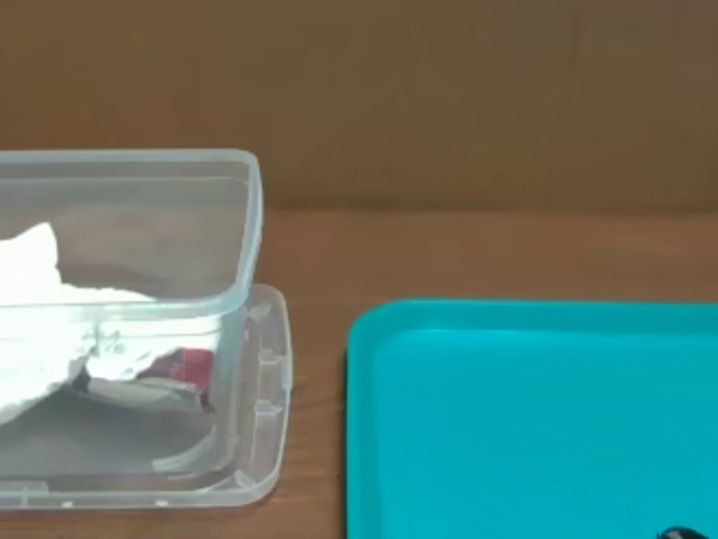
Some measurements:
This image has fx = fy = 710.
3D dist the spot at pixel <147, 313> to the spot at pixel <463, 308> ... 23.0 centimeters
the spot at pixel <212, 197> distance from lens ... 41.4 centimeters
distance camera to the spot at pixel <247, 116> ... 58.9 centimeters
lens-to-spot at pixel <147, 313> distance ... 26.7 centimeters
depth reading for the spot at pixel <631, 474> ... 34.1 centimeters
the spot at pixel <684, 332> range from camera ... 45.2 centimeters
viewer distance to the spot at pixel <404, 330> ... 43.7 centimeters
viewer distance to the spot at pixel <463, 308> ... 44.4 centimeters
